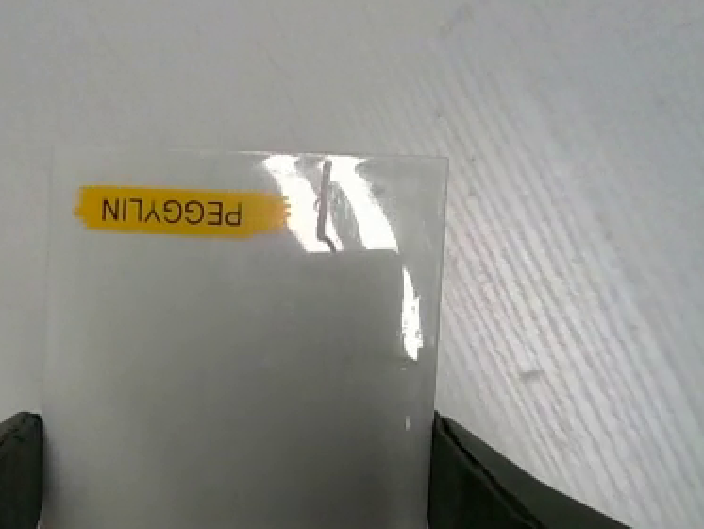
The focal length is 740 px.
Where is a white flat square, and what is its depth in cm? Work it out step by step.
Position in the image: (240, 358)
Edges: (48, 335), (436, 357)
Span in pixels = sqrt((436 - 48)^2 + (357 - 335)^2) = 389 px
Real span ≈ 7.4 cm
Distance = focal length * real span / span in pixels = 740 * 7.4 / 389 = 14.1 cm
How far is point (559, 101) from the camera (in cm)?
23.9
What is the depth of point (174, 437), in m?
0.142
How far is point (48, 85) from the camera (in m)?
0.278
